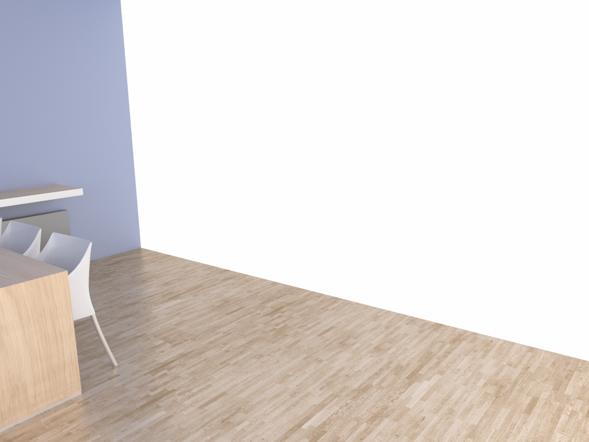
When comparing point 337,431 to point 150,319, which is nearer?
point 337,431

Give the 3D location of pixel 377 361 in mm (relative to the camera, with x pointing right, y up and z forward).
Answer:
(513, -864, 3147)

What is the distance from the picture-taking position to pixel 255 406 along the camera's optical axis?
2.69 metres

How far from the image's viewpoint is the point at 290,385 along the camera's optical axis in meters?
2.89

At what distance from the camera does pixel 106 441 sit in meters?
2.42

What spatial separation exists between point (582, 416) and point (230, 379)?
186cm

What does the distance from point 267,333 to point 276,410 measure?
3.05ft

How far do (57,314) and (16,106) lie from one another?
2756mm

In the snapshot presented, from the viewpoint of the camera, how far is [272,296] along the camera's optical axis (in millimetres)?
4247

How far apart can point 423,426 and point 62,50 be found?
4517 millimetres

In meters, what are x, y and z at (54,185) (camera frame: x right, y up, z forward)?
(-2.31, 0.35, 4.91)

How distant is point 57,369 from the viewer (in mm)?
2695

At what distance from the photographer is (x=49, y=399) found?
2.68 meters

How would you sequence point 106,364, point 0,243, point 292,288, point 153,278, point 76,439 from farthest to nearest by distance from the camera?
point 153,278
point 292,288
point 0,243
point 106,364
point 76,439

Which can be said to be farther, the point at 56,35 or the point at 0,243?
the point at 56,35

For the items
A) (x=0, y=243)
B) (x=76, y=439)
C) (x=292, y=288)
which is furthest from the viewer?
(x=292, y=288)

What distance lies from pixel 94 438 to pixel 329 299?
2162 millimetres

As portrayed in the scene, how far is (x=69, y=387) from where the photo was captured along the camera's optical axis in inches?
109

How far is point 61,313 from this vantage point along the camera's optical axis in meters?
2.68

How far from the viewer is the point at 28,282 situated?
252cm

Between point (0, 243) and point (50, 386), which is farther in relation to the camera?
point (0, 243)

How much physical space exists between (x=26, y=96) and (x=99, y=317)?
2.24 m

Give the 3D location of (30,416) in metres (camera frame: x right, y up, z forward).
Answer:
(-1.35, -1.00, 2.61)
